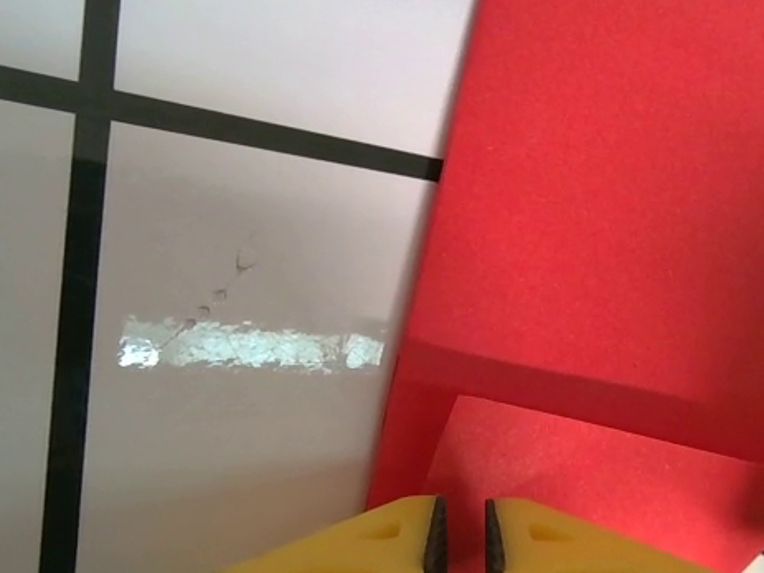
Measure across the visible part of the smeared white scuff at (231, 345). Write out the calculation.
Physical size ≈ 3.7 cm
Opposite edges: (120, 342), (382, 351)
Size in pixels = √((382 − 120)² + (351 − 342)²) = 262 px
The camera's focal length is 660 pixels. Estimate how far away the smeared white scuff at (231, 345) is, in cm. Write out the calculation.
Distance from the camera = focal length × physical size / size in pixels = 660 × 3.7 / 262 = 9.3 cm
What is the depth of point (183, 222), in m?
0.09
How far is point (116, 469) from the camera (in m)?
0.08
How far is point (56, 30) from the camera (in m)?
0.08
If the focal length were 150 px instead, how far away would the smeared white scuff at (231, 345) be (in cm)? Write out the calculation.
Distance from the camera = focal length × physical size / size in pixels = 150 × 3.7 / 262 = 2.1 cm
